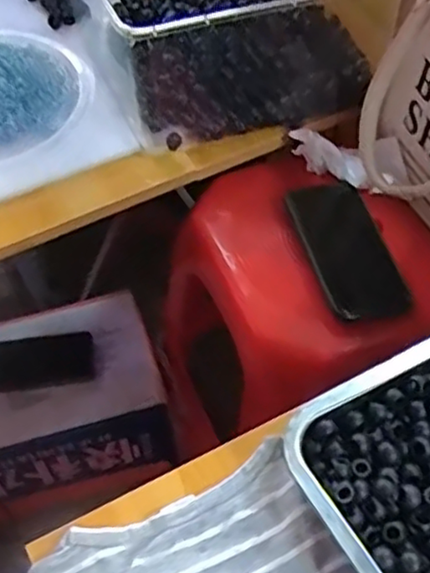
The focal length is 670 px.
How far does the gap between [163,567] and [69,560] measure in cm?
6.0

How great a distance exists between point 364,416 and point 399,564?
0.096m

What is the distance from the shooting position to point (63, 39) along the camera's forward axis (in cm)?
80.6

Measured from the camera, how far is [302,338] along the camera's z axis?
635 mm

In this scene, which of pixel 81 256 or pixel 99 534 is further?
pixel 81 256

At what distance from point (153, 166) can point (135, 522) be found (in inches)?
14.89

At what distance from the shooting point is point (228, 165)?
0.710 meters

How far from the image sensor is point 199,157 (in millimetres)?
698

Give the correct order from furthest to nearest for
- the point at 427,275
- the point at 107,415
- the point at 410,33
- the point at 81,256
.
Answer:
the point at 81,256
the point at 107,415
the point at 427,275
the point at 410,33

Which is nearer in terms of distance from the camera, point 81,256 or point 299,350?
point 299,350

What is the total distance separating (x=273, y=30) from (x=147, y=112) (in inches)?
6.25

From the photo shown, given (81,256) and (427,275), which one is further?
(81,256)

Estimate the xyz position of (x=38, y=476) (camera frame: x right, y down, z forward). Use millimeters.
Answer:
(-249, 268, 912)

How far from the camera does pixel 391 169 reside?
0.703 metres

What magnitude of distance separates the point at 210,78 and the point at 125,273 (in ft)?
1.162

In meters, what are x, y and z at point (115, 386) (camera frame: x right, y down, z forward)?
(-0.131, 0.131, 0.868)

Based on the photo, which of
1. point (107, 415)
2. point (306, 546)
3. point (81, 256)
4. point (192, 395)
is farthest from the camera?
point (81, 256)

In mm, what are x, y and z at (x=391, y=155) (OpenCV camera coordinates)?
(175, -128, 699)

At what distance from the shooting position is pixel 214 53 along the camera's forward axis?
717 mm

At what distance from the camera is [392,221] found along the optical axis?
70.3 cm

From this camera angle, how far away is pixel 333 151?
0.707 m

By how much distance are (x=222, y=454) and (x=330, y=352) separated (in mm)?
212

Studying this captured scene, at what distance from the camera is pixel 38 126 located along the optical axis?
701 millimetres
